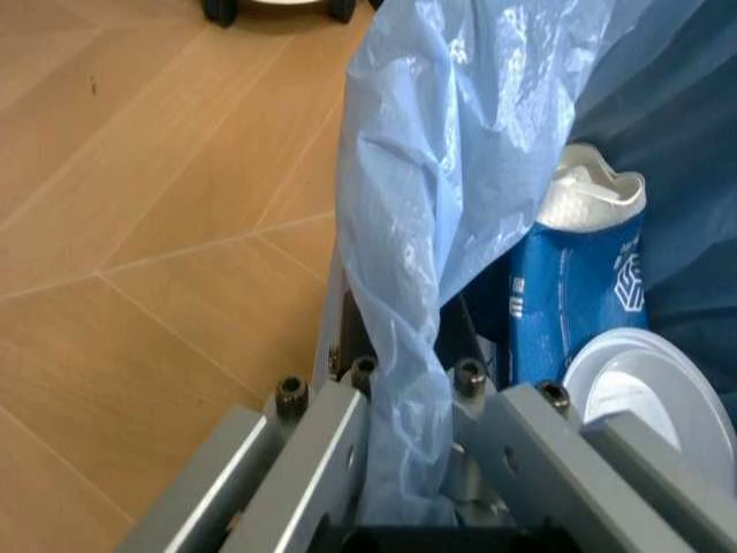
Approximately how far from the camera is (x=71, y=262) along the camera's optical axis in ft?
1.599

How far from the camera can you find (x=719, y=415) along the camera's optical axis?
0.551ft

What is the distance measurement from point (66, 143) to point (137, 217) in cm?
16.4

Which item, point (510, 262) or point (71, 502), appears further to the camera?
point (71, 502)

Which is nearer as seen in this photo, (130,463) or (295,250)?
(130,463)

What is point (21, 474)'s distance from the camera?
38.9cm

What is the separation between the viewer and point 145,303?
1.564 ft

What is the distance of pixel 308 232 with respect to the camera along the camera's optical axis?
54.5cm

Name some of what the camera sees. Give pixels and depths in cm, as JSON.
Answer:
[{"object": "disc", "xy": [644, 387], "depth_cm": 18.3}, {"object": "light-blue bag", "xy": [427, 218], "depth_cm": 9.4}, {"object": "carton", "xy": [576, 300], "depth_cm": 18.3}]

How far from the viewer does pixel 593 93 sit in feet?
0.540

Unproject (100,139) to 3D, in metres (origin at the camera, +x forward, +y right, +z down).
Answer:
(0.571, -0.409, -0.161)

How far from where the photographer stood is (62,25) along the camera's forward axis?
66.0 centimetres

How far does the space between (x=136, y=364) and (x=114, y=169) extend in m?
0.246

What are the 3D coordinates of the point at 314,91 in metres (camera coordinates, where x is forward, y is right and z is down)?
(0.661, -0.089, -0.250)

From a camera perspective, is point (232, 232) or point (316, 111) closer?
point (232, 232)

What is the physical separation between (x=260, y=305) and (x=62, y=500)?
25.3 centimetres

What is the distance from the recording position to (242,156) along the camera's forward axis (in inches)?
23.12
